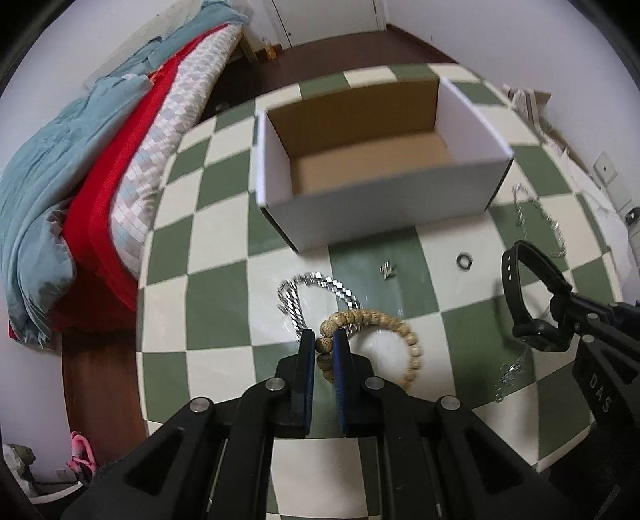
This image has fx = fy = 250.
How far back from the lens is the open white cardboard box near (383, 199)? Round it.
0.15 m.

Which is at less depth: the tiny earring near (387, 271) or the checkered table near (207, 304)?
The tiny earring.

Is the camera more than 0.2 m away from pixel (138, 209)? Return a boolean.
True

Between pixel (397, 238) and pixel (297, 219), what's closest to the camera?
Pixel (297, 219).

